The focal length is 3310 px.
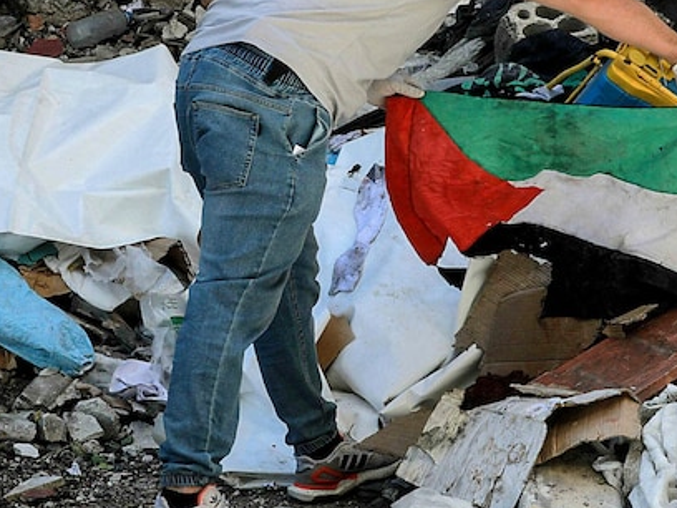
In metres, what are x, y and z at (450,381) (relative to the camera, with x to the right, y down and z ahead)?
(0.32, 0.36, 9.46)

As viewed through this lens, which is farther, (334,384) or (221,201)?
(334,384)

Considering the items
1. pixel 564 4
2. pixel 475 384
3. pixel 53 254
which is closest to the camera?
pixel 564 4

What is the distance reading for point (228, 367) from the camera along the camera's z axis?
791 cm

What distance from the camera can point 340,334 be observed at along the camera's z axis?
10.3 metres

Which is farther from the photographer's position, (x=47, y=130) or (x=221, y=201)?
(x=47, y=130)

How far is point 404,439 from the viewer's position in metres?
8.97

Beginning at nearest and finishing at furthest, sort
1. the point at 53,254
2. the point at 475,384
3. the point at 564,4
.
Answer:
1. the point at 564,4
2. the point at 475,384
3. the point at 53,254

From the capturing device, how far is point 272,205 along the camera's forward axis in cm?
786

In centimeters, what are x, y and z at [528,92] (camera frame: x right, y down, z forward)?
(66, -56, 1149)

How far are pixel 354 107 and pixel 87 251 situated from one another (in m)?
3.33

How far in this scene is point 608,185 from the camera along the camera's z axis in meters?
9.20

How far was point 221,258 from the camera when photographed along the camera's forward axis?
783cm

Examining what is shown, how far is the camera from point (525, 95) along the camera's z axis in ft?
37.5

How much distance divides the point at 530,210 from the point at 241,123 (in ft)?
5.34

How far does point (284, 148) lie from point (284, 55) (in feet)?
0.74

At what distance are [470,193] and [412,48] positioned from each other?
0.94 metres

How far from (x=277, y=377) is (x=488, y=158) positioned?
37.0 inches

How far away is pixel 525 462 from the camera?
26.2 feet

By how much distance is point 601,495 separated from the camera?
315 inches

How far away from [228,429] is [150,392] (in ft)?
8.22

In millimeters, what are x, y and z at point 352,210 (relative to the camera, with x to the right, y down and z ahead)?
(49, -153, 11520)
